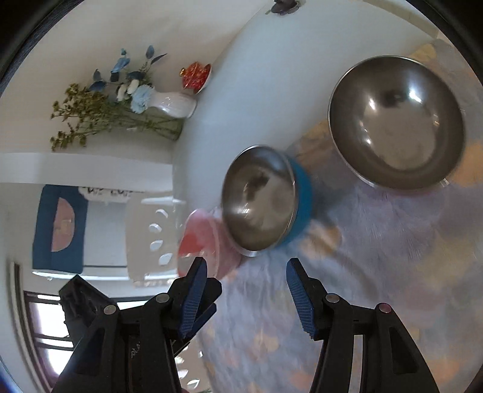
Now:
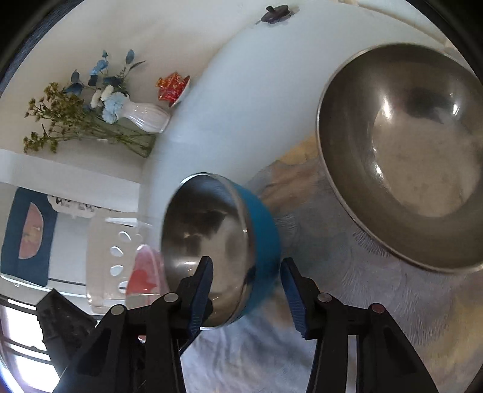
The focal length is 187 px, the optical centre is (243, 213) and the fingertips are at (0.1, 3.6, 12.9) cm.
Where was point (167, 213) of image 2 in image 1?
[226, 176]
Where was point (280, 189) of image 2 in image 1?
[307, 157]
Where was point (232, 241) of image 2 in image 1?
[278, 192]
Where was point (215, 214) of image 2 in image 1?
[264, 174]
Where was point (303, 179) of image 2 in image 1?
[322, 150]
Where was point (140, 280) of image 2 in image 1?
[190, 243]
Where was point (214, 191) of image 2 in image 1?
[265, 158]
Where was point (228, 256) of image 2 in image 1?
[274, 204]
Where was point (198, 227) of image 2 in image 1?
[252, 183]
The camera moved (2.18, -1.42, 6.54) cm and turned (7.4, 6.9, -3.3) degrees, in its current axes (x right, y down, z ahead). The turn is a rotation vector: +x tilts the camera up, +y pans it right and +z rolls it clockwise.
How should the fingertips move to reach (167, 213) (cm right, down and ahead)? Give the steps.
Match in image 1: (226, 176)
Lens distortion: too large to triangulate
Depth by eye ≈ 16.8 cm
Right of the camera ≈ -7.2 cm
Down from the camera ≈ 0.0 cm
Offset = (right, down, depth) - fingertips = (-7.2, 0.0, 16.8) - (0.1, 3.6, 12.9) = (-7.3, -3.6, 3.9) cm
Would closing now pinch that exact spot? no
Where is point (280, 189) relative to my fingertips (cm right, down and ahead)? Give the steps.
Match in image 1: (307, 157)
Lens distortion: small
Corrected for the turn = (307, 157) rotated by (-7.4, -6.9, 3.3) degrees = (284, 187)
Parallax in x = 284 - 280 = 4 px, too small to triangulate
Depth by eye ≈ 16.6 cm
Right of the camera = (x - centre x) × depth / focal length = (280 - 243) × 16.6 / 187 = 3.3 cm
Down from the camera = (y - centre y) × depth / focal length = (189 - 213) × 16.6 / 187 = -2.1 cm
Offset = (right, down, depth) - fingertips = (3.3, -2.1, 16.6) - (0.1, 3.6, 12.9) = (3.2, -5.7, 3.7) cm
Would closing now pinch that exact spot? no
